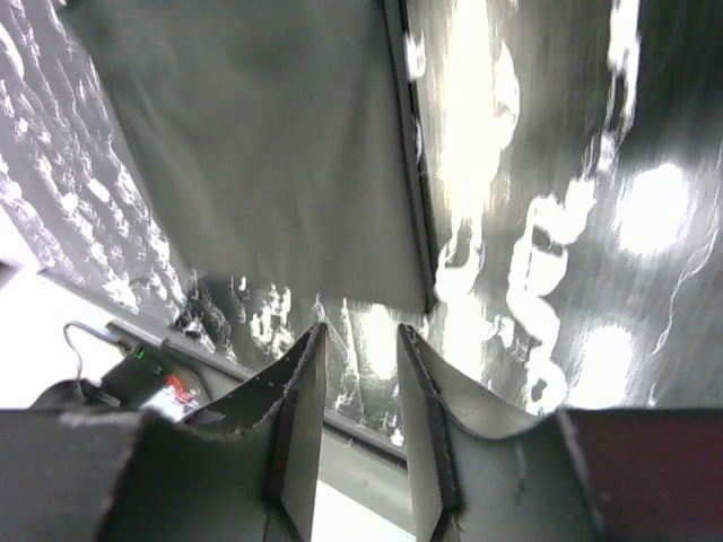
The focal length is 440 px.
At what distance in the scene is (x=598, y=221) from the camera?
0.173 m

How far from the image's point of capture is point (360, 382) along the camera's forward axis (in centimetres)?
33.8

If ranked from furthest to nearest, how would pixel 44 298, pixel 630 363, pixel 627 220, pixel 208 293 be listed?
pixel 44 298 → pixel 208 293 → pixel 630 363 → pixel 627 220

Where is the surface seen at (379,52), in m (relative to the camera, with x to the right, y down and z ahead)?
(0.005, -0.092, 0.181)

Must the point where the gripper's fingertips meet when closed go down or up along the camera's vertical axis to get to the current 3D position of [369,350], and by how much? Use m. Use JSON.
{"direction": "down", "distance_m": 0.033}

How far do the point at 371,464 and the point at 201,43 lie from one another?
1.175 feet

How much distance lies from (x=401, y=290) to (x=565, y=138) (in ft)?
0.404

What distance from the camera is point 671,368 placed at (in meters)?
0.191

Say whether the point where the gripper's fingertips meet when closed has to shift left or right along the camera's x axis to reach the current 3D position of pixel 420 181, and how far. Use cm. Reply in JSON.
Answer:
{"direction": "right", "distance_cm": 2.7}

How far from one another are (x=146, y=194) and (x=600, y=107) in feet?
1.091

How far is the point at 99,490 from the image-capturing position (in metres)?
0.030

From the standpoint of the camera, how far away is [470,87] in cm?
17.0

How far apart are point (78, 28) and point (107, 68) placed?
0.029 m

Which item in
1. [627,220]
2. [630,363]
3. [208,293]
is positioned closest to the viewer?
[627,220]

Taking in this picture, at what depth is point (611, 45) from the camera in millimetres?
139

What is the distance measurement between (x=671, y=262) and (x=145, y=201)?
0.364 metres

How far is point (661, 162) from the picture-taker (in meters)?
0.149

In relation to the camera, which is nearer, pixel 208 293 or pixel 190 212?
pixel 190 212

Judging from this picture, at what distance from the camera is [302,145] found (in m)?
0.234

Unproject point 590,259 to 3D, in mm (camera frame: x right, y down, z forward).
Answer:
(93, -7, 183)

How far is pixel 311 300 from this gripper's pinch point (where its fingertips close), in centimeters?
16.7

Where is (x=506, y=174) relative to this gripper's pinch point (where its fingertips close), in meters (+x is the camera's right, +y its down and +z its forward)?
(0.060, -0.061, 0.033)

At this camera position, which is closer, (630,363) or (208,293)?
(630,363)

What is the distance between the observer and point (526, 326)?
0.724ft

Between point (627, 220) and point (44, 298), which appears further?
point (44, 298)

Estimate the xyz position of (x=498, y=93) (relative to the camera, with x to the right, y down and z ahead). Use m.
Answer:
(0.050, -0.069, 0.166)

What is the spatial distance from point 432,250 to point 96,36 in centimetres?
25.3
